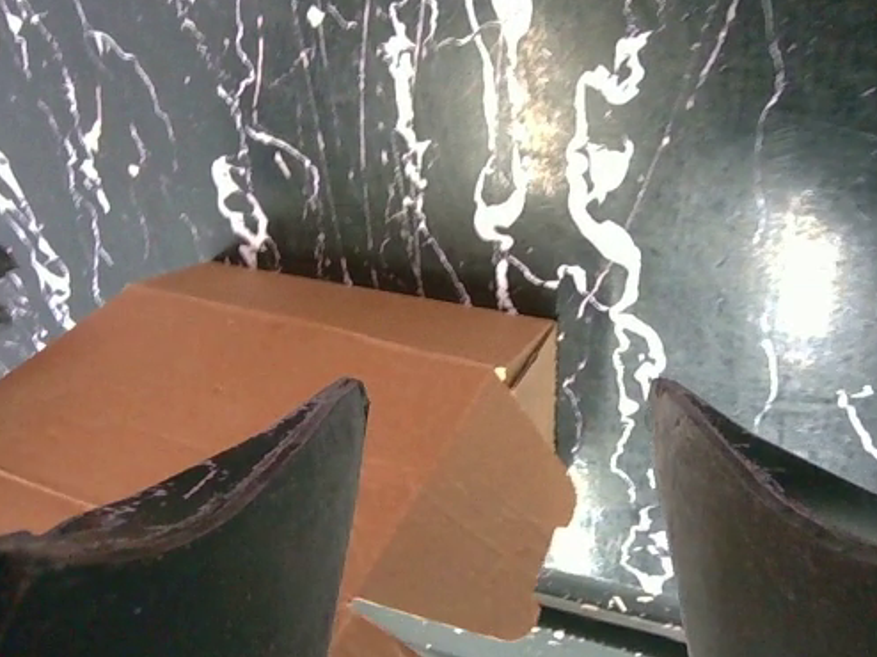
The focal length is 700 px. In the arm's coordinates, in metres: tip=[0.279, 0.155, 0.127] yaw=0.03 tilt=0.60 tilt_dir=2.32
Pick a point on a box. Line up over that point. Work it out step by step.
Box: pixel (208, 350)
Where the gripper would land: (648, 234)
Offset right in the image ≈ -0.145 m
Offset up in the image ≈ -0.041 m
Image right, in the arm's axes = (cos(yaw), sin(yaw)) = (cos(0.03), sin(0.03)) = (1.000, 0.030)
Image up, in the arm's axes = (-sin(yaw), cos(yaw)) = (-0.030, 1.000)
Move = offset right × image right + offset up × image up = -0.145 × (1.000, 0.030) + (-0.041) × (-0.030, 1.000) = (-0.144, -0.045) m
Target = tip + move = (0.279, 0.155) + (-0.144, -0.045) = (0.135, 0.110) m
Distance to move = √((-0.144)² + (-0.045)²) = 0.151 m
Lined up already (within 0.02 m)? 0.151 ≥ 0.02, so no
